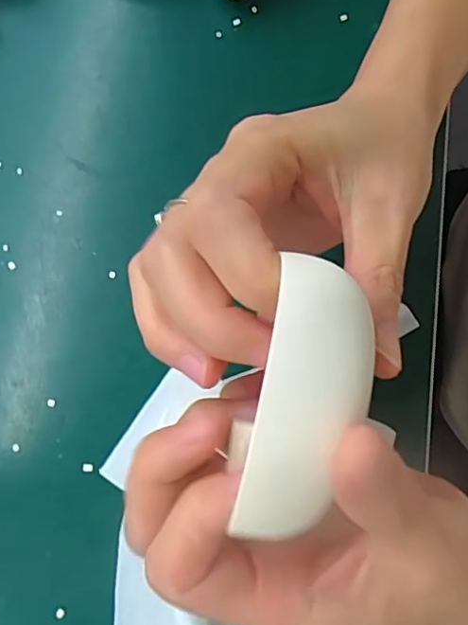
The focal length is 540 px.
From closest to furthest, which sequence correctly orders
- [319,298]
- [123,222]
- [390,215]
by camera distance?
[319,298] → [390,215] → [123,222]

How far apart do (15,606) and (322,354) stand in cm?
17.5

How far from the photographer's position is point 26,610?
8.46 inches

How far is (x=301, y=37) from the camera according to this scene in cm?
26.9

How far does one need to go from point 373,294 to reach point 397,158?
4.7cm

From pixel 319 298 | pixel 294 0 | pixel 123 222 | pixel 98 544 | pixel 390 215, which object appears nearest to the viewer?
pixel 319 298

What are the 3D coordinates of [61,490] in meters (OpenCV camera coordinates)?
(-0.069, 0.071, 0.222)

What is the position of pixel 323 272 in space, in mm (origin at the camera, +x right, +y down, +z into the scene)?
(20, -9, 121)

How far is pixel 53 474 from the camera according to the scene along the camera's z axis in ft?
0.73

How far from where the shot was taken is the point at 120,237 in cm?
24.0

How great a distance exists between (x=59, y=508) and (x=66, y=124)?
16.9cm

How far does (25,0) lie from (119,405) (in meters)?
0.21

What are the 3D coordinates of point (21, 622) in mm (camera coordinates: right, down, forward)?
(-81, 118, 214)

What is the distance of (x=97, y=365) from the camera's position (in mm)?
232

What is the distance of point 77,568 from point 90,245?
0.13 m

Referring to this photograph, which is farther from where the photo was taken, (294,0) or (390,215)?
(294,0)

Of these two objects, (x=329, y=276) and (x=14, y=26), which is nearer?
(x=329, y=276)

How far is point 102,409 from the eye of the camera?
0.750 ft

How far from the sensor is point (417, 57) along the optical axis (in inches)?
7.24

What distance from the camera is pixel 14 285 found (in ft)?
0.77

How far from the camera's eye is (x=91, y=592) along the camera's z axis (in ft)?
0.71

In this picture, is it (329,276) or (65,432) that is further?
(65,432)

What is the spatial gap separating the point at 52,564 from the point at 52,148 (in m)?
0.18
